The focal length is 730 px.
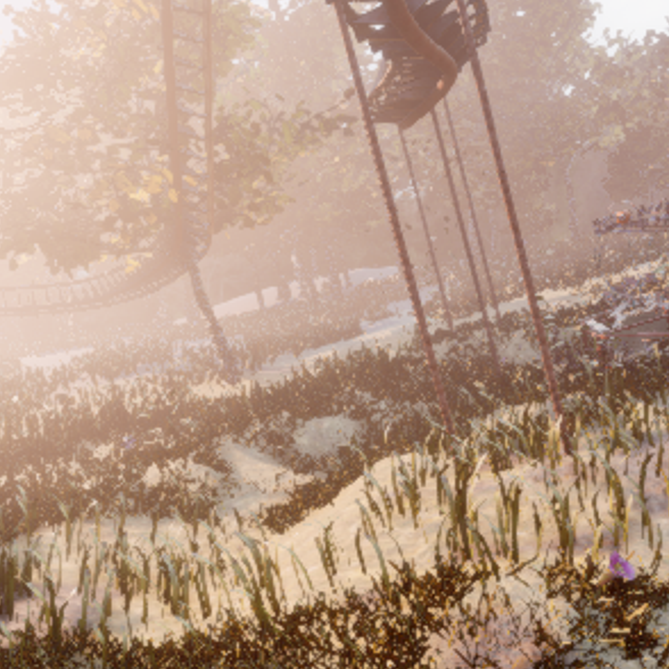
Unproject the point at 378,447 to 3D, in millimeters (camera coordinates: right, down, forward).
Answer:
(1248, 3406, 21202)

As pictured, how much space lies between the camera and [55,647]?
873 centimetres

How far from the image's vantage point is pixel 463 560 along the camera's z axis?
9.59 meters

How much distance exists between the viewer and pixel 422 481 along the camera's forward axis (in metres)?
13.6

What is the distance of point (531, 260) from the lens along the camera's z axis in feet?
236

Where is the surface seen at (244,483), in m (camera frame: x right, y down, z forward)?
(-2.39, 3.98, 18.66)

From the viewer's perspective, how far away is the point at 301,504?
15.9 meters

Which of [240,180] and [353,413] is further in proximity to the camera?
[240,180]

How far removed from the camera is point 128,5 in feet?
102

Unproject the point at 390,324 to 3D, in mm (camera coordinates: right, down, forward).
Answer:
(3615, -404, 49606)

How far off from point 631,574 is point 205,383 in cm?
3000

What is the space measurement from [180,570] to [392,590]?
5.48 m

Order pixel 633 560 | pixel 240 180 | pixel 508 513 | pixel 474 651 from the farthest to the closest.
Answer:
pixel 240 180 > pixel 508 513 > pixel 633 560 > pixel 474 651

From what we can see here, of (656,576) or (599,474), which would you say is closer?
(656,576)

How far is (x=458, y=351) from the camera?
98.5 feet

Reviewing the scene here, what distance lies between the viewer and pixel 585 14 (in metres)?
76.1

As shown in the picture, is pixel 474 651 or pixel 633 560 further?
pixel 633 560

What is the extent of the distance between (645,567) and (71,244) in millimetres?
29120

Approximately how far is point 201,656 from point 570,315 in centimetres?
2348

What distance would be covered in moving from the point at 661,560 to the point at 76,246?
27921 mm

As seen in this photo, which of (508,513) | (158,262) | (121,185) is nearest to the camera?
(508,513)

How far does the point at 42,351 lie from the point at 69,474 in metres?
44.0

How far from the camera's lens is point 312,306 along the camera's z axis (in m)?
78.5
